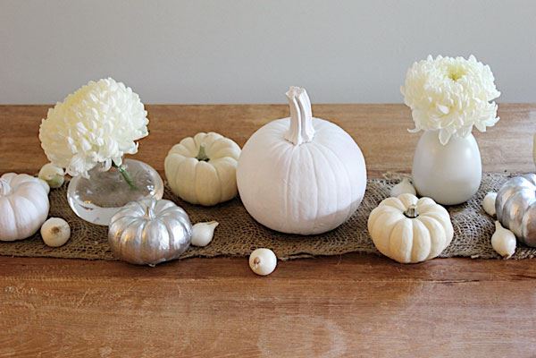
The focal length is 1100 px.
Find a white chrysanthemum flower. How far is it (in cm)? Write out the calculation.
Position in the image: (94, 127)
Endpoints: (45, 152), (142, 103)
Apparent size = √((142 - 45)² + (152 - 103)²) = 109 px
Physical size ≈ 11.0 cm
Distance = focal length · physical size / apparent size = 1100 · 11.0 / 109 = 111.0 cm
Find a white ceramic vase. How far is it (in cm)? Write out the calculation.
Position in the image: (447, 168)
Endpoints: (417, 143), (474, 192)
Apparent size = √((474 - 417)² + (192 - 143)²) = 75 px
Physical size ≈ 8.2 cm
Distance = focal length · physical size / apparent size = 1100 · 8.2 / 75 = 120.3 cm
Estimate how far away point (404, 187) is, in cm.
122.3
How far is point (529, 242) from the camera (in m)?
1.136
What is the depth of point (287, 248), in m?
1.152
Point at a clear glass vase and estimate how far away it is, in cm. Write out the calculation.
Position in the image: (113, 190)
Endpoints: (69, 204), (159, 175)
Apparent size = √((159 - 69)² + (204 - 175)²) = 95 px
Physical size ≈ 10.3 cm
Distance = focal length · physical size / apparent size = 1100 · 10.3 / 95 = 119.3 cm
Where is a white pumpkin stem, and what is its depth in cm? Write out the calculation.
Position in the image: (299, 116)
Endpoints: (297, 87), (301, 143)
Apparent size = √((301 - 297)² + (143 - 87)²) = 56 px
Physical size ≈ 5.8 cm
Distance = focal length · physical size / apparent size = 1100 · 5.8 / 56 = 113.9 cm
